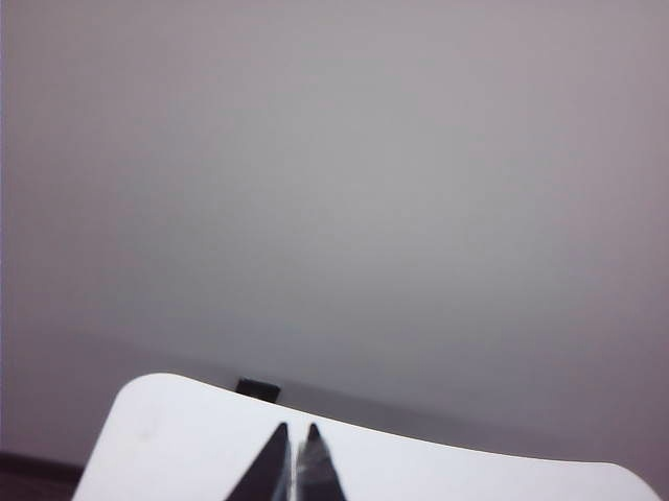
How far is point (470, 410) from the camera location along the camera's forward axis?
3.332ft

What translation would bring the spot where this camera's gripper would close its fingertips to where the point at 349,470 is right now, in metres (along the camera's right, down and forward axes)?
(0.016, 0.195, 0.412)

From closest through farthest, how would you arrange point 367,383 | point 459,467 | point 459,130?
point 459,467 < point 459,130 < point 367,383

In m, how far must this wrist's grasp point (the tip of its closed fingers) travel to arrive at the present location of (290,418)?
0.468

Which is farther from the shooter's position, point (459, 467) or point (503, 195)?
point (503, 195)

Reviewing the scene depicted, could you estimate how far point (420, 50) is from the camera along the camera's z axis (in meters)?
0.673

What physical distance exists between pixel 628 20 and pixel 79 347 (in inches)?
41.24

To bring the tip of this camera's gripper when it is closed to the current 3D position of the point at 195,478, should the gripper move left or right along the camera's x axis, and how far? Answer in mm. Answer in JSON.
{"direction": "left", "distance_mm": 124}

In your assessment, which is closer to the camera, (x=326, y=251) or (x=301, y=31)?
(x=301, y=31)

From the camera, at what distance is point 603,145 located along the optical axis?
2.503ft

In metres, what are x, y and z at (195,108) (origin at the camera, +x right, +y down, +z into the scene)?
(-0.213, -0.208, 0.688)

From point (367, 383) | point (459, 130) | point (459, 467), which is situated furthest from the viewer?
point (367, 383)

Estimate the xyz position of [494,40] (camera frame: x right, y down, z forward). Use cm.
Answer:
(21.5, -30.1, 67.7)

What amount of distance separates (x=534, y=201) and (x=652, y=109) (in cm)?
22.1

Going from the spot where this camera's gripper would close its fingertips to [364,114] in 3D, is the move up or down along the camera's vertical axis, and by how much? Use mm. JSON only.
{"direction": "up", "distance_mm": 243}

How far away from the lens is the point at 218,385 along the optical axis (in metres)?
0.946

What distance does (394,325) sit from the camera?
35.19 inches

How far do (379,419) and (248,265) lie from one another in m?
0.450

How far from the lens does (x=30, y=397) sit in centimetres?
92.5

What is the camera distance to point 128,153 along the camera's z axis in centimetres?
71.5

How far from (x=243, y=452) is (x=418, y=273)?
465mm

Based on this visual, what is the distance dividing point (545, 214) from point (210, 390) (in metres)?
0.605

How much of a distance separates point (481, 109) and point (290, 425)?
0.525m

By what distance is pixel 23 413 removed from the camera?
3.087 ft

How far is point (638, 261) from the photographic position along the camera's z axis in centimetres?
86.8

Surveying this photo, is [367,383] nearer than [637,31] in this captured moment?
No

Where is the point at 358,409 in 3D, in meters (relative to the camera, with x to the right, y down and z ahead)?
(0.030, 0.329, 0.989)
